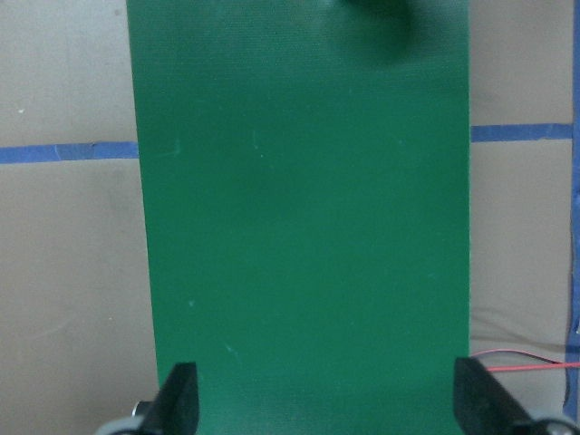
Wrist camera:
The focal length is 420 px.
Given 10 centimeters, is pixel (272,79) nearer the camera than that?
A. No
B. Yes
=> A. No
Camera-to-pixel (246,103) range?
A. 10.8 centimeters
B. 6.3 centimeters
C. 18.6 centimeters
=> C. 18.6 centimeters
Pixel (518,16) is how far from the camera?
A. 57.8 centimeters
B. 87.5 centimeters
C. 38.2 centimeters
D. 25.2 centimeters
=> D. 25.2 centimeters
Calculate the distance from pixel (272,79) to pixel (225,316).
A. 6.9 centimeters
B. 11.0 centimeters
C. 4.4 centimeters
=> B. 11.0 centimeters
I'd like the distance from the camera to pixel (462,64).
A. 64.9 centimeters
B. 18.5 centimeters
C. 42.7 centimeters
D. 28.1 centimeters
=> B. 18.5 centimeters
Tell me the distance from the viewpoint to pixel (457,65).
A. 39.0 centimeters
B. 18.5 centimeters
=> B. 18.5 centimeters
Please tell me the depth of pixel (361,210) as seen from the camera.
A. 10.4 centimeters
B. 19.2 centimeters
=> B. 19.2 centimeters
